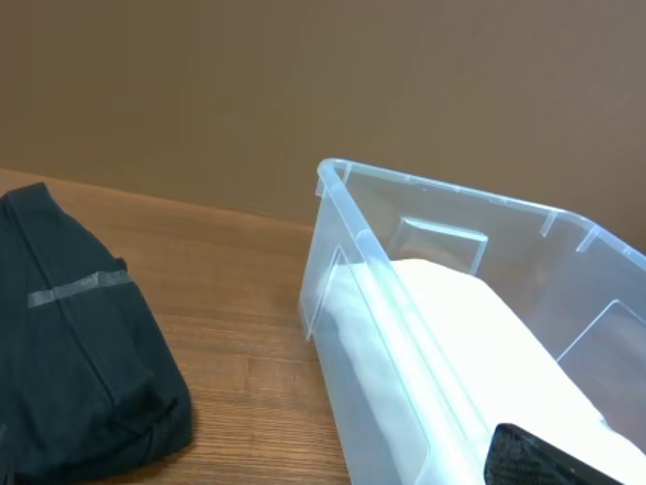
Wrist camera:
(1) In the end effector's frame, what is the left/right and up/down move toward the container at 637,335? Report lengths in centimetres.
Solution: 30.6 right and 14.2 down
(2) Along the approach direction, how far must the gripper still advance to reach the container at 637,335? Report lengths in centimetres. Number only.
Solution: 25.6
